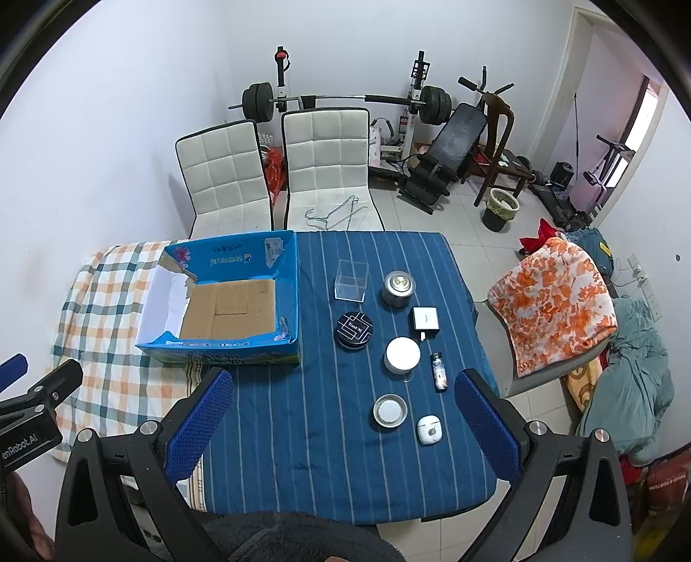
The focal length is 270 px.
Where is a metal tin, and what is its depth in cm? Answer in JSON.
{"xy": [399, 283], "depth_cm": 56.3}
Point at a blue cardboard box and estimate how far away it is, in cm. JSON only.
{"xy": [188, 266], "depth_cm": 56.9}
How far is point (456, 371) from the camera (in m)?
0.508
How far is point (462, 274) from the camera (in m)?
1.549
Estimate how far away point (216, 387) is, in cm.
9.9
